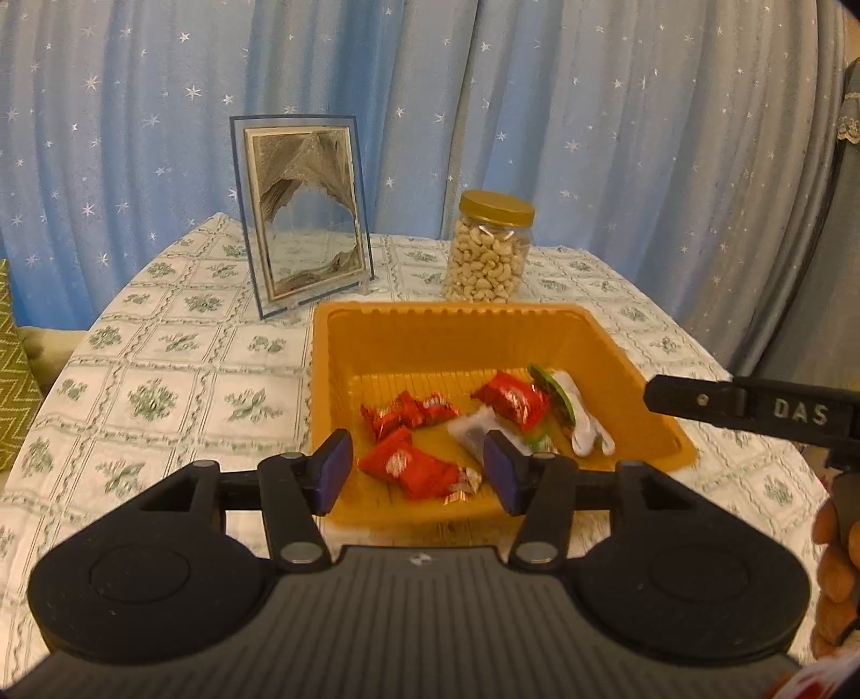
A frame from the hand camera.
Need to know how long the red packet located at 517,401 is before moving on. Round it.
2 inches
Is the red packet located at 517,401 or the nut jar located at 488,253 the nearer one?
the red packet
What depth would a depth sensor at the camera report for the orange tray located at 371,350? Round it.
14 inches
